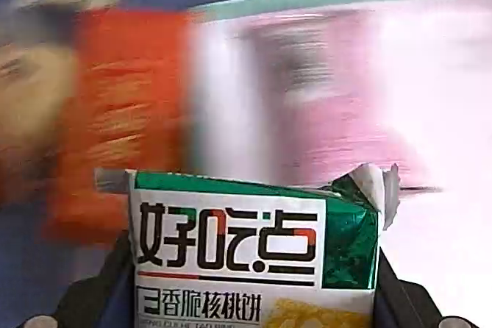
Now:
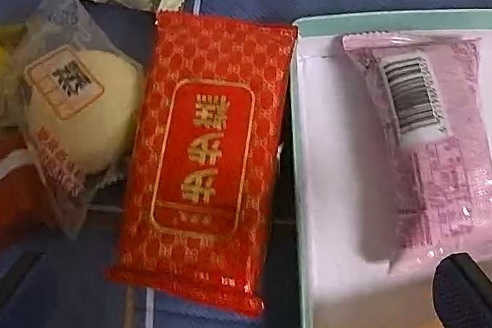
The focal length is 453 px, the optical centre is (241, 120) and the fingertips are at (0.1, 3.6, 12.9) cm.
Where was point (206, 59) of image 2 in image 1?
[126, 45]
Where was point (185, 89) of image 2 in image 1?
[109, 72]
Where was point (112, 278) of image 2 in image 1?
[55, 235]
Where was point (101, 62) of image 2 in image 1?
[44, 55]
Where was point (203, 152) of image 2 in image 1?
[124, 124]
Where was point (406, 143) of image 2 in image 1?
[300, 105]
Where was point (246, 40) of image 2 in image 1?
[160, 26]
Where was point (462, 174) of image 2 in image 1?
[351, 129]
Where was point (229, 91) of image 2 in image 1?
[145, 71]
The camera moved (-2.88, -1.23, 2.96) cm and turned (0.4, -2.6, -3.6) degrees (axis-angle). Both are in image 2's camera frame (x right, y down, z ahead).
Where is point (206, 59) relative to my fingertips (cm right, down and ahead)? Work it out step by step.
In image 1: (126, 45)
Lens distortion: too large to triangulate
Depth by eye ~ 18.0 cm
Right of the camera = (x - centre x) * depth / focal length = (206 - 241) * 18.0 / 453 = -1.4 cm
Down from the camera = (y - centre y) * depth / focal length = (59 - 120) * 18.0 / 453 = -2.4 cm
From the fingertips = (right, down, depth) - fingertips = (-1.4, -2.4, 18.0) - (0.1, 3.6, 12.9) = (-1.5, -6.0, 5.1) cm
Between the fingers? no
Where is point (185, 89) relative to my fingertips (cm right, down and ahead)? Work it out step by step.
In image 1: (109, 72)
Lens distortion: too large to triangulate
Depth by eye ~ 17.6 cm
Right of the camera = (x - centre x) * depth / focal length = (185 - 241) * 17.6 / 453 = -2.2 cm
Down from the camera = (y - centre y) * depth / focal length = (89 - 120) * 17.6 / 453 = -1.2 cm
From the fingertips = (right, down, depth) - fingertips = (-2.2, -1.2, 17.6) - (0.1, 3.6, 12.9) = (-2.3, -4.8, 4.7) cm
Between the fingers? no
